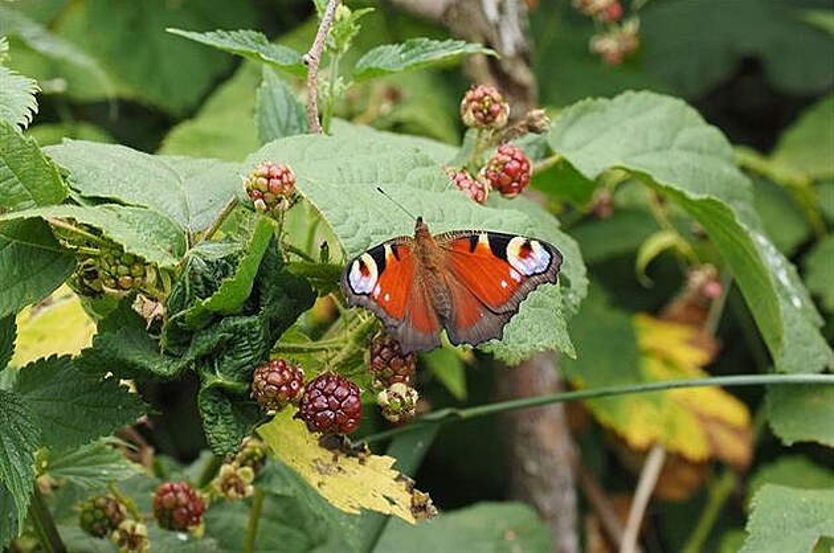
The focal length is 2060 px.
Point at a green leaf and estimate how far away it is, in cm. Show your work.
Location: (440, 207)
Edges: (276, 140), (577, 302)
Size in pixels = √((577 − 276)² + (302 − 140)²) = 342 px
True size ≈ 8.8 cm
Distance = focal length × true size / size in pixels = 2060 × 8.8 / 342 = 53.0 cm
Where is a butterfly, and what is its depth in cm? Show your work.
Location: (448, 283)
Edges: (347, 297), (559, 267)
Size in pixels = √((559 − 347)² + (297 − 267)²) = 214 px
True size ≈ 5.2 cm
Distance = focal length × true size / size in pixels = 2060 × 5.2 / 214 = 50.1 cm
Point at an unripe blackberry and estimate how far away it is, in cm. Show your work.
Location: (331, 405)
Edges: (305, 396), (360, 416)
Size in pixels = √((360 − 305)² + (416 − 396)²) = 59 px
True size ≈ 1.4 cm
Distance = focal length × true size / size in pixels = 2060 × 1.4 / 59 = 48.9 cm
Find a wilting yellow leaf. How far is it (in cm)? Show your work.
Location: (342, 471)
Edges: (258, 429), (418, 508)
Size in pixels = √((418 − 258)² + (508 − 429)²) = 178 px
True size ≈ 4.7 cm
Distance = focal length × true size / size in pixels = 2060 × 4.7 / 178 = 54.4 cm
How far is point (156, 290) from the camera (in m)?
0.52
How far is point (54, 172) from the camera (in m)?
0.50
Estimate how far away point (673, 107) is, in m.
0.70
